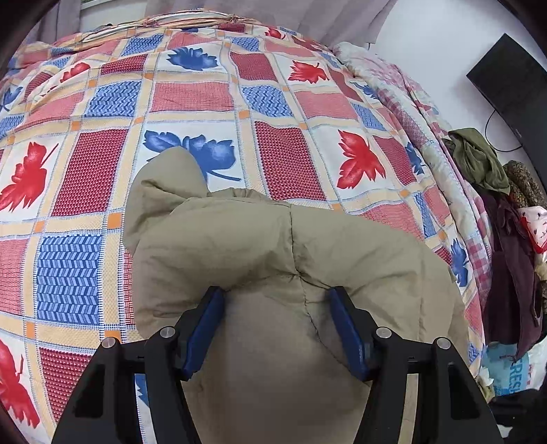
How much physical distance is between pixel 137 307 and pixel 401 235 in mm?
174

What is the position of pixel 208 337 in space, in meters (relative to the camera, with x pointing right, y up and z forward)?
(-0.030, -0.052, 0.084)

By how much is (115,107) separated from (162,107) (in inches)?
3.51

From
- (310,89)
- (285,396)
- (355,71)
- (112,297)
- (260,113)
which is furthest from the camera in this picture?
(355,71)

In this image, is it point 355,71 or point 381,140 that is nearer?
point 381,140

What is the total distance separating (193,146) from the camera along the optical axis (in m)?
0.274

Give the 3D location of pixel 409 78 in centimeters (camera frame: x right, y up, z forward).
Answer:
(60.5, 66.8, 66.5)

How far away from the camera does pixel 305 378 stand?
0.089m

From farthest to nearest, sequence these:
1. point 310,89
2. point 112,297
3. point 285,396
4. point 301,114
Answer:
point 310,89
point 301,114
point 112,297
point 285,396

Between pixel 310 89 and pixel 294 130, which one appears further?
pixel 310 89

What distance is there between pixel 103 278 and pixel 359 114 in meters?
0.594

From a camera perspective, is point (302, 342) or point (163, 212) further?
point (163, 212)

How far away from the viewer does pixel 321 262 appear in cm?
11.5

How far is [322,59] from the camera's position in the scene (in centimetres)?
51.7

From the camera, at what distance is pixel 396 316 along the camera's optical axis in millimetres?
101

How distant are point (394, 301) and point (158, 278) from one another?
136mm

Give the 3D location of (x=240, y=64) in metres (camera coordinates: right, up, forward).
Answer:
(-0.078, 0.370, 0.401)

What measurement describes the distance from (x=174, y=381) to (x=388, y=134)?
607 millimetres

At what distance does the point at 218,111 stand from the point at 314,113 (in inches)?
7.61

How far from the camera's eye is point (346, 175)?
34.5 cm

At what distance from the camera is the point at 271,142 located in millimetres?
327

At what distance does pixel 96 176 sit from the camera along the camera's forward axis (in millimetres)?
207

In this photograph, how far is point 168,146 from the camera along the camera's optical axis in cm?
26.1
